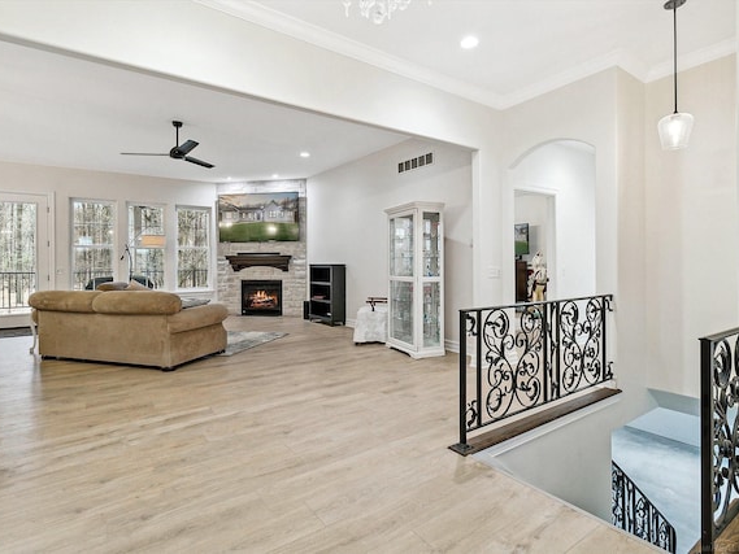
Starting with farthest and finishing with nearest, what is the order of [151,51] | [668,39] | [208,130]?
1. [208,130]
2. [668,39]
3. [151,51]

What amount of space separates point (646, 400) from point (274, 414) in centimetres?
371

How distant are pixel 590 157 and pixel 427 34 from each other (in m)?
4.23

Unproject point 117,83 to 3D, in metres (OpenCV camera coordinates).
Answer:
(-2.62, -2.01, 4.01)

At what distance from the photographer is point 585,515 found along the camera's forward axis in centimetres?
192

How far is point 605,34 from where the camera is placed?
3.40 meters

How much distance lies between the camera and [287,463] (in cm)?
230

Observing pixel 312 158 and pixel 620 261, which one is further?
pixel 312 158

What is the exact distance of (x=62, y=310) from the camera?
4.56 metres

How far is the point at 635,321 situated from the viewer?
398 cm

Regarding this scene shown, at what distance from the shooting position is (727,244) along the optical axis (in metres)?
3.64

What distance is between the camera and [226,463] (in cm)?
230

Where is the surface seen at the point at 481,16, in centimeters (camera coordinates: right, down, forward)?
(86, -203, 309)

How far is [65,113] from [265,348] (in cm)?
390

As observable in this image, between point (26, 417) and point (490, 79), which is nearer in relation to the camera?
point (26, 417)

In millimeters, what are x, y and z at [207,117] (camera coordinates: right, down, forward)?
(-2093, -2054, 5001)

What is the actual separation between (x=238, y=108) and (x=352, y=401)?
369 cm

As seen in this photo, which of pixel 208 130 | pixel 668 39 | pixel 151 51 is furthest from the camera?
pixel 208 130

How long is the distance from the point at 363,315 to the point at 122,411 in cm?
329

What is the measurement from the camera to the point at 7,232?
6949 millimetres

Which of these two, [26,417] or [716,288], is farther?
[716,288]

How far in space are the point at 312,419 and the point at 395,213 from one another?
3.20 meters

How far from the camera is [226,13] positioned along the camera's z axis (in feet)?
9.16
